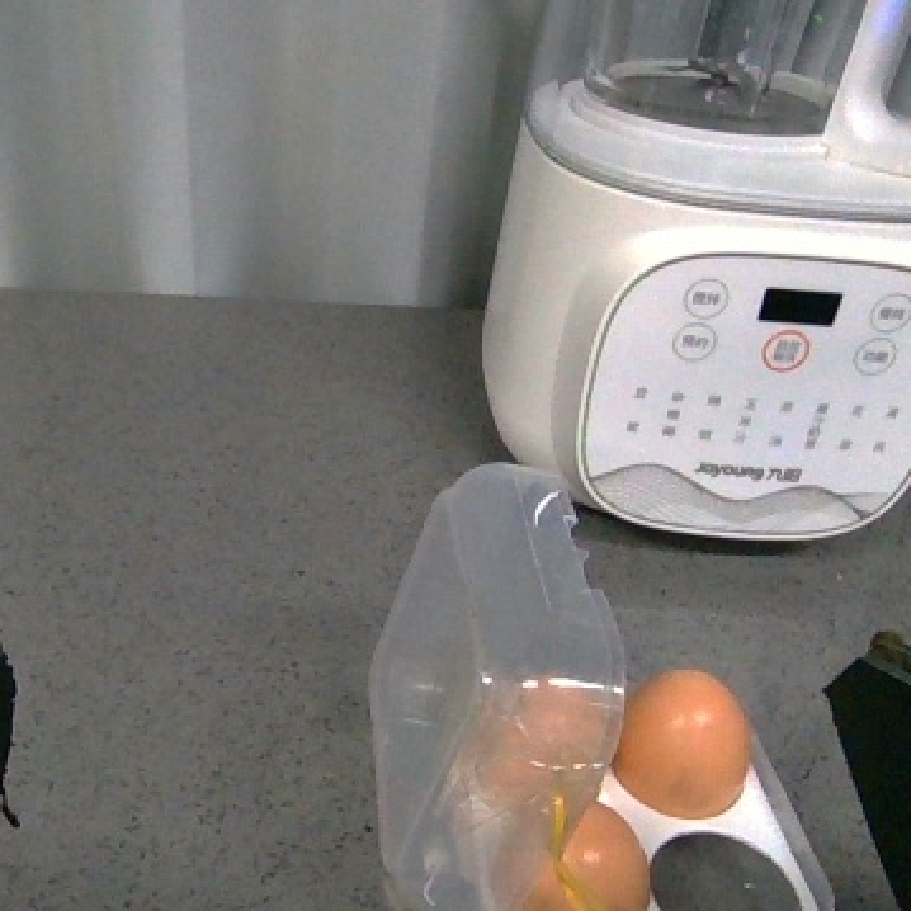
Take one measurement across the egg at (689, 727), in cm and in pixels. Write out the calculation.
Actual size ≈ 4.4 cm
Opposite edges: (669, 812), (702, 674)
Apparent size = √((702 - 669)² + (812 - 674)²) = 142 px
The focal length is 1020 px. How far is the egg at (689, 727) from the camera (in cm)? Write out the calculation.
Distance = focal length × actual size / apparent size = 1020 × 4.4 / 142 = 31.6 cm
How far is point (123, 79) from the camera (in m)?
0.618
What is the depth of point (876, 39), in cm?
40.1
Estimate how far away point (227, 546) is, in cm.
45.7
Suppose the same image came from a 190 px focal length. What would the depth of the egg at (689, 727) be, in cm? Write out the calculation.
Distance = focal length × actual size / apparent size = 190 × 4.4 / 142 = 5.9 cm
